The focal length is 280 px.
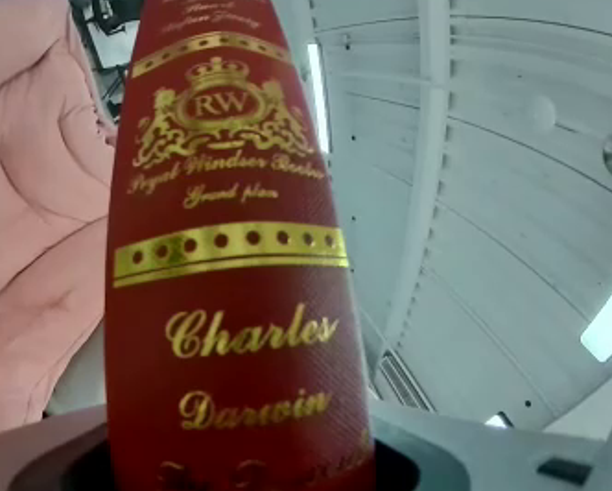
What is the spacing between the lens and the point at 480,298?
2.316 meters

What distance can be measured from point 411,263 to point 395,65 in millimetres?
1888

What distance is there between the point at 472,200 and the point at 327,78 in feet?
7.765

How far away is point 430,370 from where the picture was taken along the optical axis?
3247mm

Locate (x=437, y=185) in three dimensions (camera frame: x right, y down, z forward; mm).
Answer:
(1158, -521, 2412)

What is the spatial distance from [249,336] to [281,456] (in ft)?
0.102

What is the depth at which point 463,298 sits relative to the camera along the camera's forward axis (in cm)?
251.5

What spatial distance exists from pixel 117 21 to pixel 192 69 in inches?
178.99

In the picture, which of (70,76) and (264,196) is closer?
(264,196)

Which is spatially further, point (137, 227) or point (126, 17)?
point (126, 17)

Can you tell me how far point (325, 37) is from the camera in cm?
300.0

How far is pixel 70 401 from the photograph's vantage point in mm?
402

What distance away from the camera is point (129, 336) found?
0.192 feet

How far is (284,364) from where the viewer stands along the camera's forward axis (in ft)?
0.207

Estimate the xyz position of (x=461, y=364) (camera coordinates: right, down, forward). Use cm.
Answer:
(165.7, 119.0, 269.0)

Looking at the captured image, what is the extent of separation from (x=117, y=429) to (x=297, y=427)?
0.049 metres

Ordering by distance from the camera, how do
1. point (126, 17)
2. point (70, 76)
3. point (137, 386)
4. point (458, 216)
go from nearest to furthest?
point (137, 386) < point (70, 76) < point (458, 216) < point (126, 17)

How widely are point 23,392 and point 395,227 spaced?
131.73 inches

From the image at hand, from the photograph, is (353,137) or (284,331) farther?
(353,137)

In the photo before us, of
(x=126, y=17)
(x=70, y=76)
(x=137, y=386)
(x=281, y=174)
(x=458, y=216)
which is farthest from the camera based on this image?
(x=126, y=17)

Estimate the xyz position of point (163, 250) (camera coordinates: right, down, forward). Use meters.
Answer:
(-0.036, 0.001, 0.064)

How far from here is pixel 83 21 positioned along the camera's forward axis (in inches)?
94.87

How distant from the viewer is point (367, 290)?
4.314m
